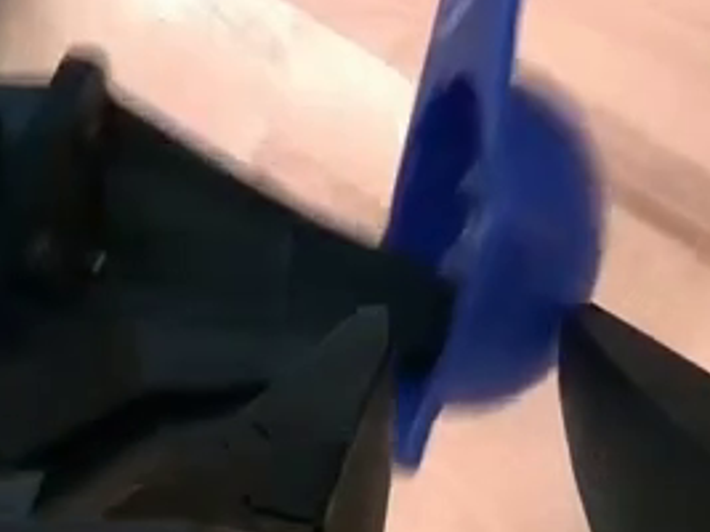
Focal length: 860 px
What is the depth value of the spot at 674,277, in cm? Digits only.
26.4
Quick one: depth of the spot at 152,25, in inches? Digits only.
15.6
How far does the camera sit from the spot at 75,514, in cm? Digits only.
13.6
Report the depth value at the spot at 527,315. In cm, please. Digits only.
11.3
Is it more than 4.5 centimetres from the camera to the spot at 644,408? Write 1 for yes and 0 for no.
1
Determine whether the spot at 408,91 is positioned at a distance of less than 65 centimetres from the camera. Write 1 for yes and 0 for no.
1
